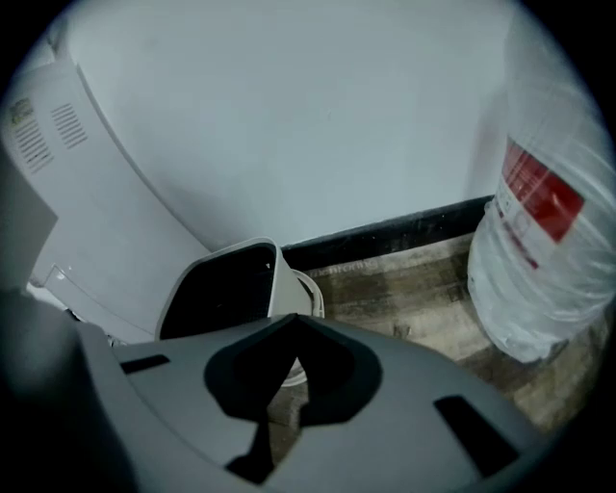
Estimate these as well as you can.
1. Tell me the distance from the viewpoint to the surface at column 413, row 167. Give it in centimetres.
16.7
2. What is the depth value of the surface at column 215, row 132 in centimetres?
15.2
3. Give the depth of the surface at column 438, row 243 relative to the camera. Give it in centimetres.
25.9
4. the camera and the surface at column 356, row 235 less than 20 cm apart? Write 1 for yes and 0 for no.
0
